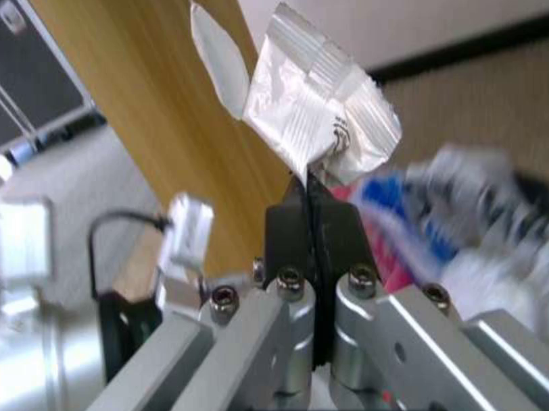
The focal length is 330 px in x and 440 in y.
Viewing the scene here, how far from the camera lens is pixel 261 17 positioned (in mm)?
968

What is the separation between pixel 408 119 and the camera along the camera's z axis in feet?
2.477

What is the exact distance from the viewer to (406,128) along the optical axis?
74.4 cm

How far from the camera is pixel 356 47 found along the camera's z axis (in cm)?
94.3
